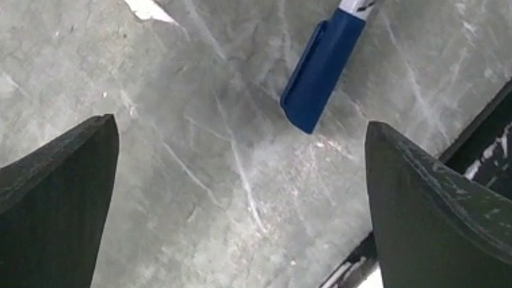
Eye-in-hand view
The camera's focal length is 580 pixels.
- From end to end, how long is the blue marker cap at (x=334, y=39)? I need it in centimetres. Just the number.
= 4.0
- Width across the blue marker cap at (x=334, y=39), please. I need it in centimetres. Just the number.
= 1.4
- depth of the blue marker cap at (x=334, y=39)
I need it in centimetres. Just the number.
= 18.8
